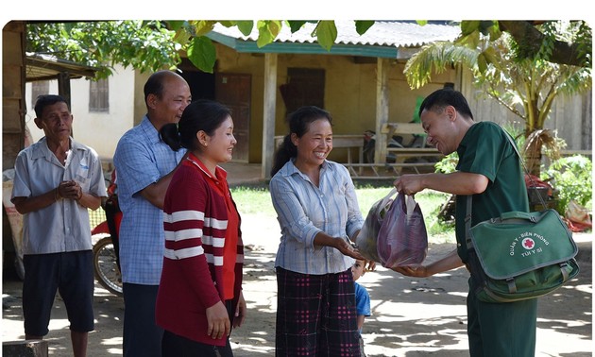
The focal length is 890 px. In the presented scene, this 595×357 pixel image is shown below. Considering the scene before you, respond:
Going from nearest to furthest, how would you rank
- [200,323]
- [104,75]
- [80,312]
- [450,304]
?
1. [200,323]
2. [80,312]
3. [450,304]
4. [104,75]

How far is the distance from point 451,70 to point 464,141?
1664 centimetres

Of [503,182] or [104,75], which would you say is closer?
[503,182]

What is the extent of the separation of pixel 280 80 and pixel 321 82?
968 mm

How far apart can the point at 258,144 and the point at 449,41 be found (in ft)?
25.0

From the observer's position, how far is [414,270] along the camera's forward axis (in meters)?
4.22

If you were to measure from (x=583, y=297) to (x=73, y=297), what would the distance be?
5234 mm

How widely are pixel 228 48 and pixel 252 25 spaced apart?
1731 cm

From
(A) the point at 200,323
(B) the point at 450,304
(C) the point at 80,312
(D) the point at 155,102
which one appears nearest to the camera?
(A) the point at 200,323

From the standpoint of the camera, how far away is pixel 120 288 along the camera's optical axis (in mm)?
8000

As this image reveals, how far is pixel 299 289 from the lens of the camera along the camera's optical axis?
4.34 meters

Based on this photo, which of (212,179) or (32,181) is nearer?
(212,179)

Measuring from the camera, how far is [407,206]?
4.12 m

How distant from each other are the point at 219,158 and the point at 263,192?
12469mm

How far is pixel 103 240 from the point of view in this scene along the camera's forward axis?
8.05m

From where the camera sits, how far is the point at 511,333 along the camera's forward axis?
3734 mm

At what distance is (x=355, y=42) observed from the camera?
58.3 feet

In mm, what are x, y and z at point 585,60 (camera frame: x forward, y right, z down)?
(7746, 2506, -1025)

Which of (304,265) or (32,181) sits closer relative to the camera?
(304,265)

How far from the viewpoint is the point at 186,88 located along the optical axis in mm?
4324

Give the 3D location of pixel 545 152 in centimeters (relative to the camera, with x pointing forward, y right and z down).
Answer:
(1371, 382, -40)

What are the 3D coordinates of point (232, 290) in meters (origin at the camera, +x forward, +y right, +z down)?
(3.85, -0.28, 0.48)

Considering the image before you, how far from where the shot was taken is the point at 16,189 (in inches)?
215
